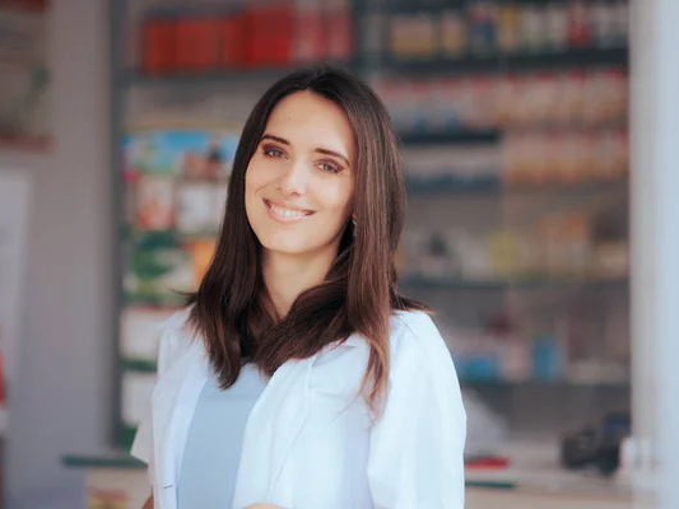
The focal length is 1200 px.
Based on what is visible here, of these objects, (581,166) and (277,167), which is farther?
(581,166)

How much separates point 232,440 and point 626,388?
381cm

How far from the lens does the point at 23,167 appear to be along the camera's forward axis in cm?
599

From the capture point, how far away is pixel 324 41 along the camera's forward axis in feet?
18.6

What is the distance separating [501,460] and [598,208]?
7.49 feet

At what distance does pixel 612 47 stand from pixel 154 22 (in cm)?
220

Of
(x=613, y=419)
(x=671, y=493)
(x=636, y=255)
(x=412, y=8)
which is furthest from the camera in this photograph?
(x=412, y=8)

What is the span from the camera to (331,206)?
1.74 m

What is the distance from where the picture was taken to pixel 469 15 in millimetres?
5466

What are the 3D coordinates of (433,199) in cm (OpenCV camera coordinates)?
(44, -26, 560)

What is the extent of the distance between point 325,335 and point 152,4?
4589mm

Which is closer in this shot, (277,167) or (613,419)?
(277,167)

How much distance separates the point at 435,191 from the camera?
549 centimetres

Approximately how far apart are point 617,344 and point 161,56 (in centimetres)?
257

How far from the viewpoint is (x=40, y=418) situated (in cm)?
601

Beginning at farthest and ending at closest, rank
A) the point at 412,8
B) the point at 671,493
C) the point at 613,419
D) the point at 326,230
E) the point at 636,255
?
the point at 412,8
the point at 636,255
the point at 613,419
the point at 671,493
the point at 326,230

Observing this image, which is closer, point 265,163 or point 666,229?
point 265,163

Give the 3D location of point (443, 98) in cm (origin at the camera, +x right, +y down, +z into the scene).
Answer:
(48, -71, 550)

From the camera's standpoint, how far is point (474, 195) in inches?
218

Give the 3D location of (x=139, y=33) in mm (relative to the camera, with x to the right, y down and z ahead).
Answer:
(-994, -1099, 5988)

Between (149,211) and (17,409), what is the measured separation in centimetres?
134

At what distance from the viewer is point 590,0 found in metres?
5.32

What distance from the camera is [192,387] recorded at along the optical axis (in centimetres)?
178
